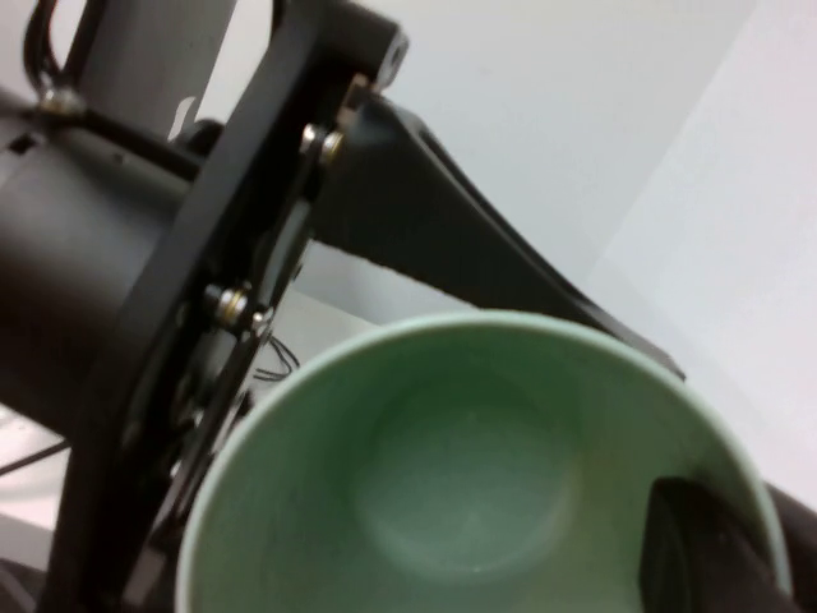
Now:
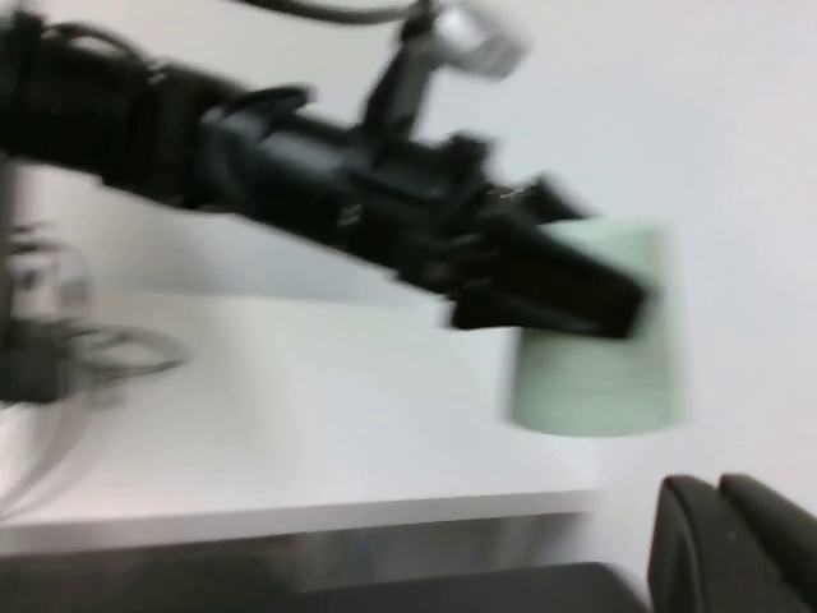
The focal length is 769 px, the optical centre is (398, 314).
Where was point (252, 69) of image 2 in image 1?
[455, 78]
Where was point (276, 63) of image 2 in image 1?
[486, 79]
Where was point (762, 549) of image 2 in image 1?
on the gripper
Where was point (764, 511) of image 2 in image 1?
on the gripper
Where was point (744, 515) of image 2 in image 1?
on the gripper
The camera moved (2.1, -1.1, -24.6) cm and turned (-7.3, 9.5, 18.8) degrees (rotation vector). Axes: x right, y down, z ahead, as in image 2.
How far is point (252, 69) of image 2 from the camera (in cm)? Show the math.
Match in image 1: (455, 78)
Lens distortion: small
Corrected for the turn = (455, 78) rotated by (7.3, -9.5, -18.8) degrees = (228, -20)
Parallax in y = -20 − 69 = -89 px
Pixels from centre = -20 − 314 = -334 px
Depth = (focal length × move down − pixels from centre × move ahead) / parallax = (769 × (-1.1) − (-334) × (-24.6)) / (-89) = (-845.9 − 8216.4) / (-89) = -9062.3 / (-89) = 101.8 cm
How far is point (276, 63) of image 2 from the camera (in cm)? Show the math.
Match in image 1: (486, 79)
Lens distortion: small
Corrected for the turn = (486, 79) rotated by (7.3, -9.5, -18.8) degrees = (260, -28)
Parallax in y = -28 − 63 = -91 px
Pixels from centre = -28 − 314 = -342 px
Depth = (focal length × move down − pixels from centre × move ahead) / parallax = (769 × (-1.1) − (-342) × (-24.6)) / (-91) = (-845.9 − 8413.2) / (-91) = -9259.1 / (-91) = 101.7 cm
